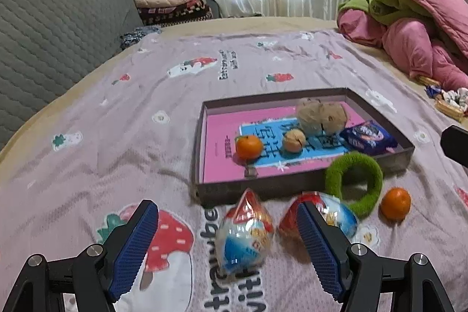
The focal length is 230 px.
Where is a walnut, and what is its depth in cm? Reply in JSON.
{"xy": [294, 141], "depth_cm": 30.2}
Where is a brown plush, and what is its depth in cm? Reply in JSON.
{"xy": [322, 115], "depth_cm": 32.1}
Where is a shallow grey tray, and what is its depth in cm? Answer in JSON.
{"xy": [201, 148], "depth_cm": 32.6}
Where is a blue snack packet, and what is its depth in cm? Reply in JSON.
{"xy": [368, 137], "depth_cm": 28.3}
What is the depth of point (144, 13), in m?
1.647
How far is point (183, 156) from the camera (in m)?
0.342
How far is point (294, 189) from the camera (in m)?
0.257
